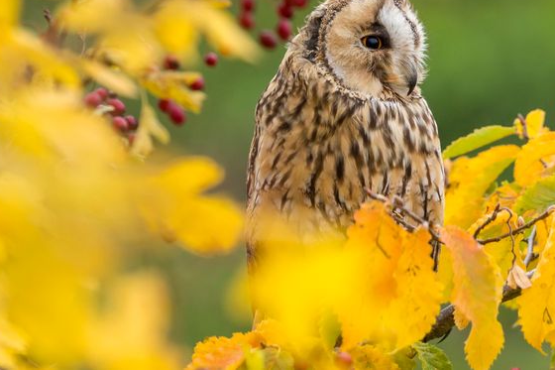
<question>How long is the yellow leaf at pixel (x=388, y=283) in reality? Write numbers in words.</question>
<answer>eight centimetres</answer>
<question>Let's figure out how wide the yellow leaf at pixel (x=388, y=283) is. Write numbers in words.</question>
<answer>five centimetres</answer>
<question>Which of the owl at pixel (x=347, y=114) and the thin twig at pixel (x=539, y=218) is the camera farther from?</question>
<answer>the owl</answer>
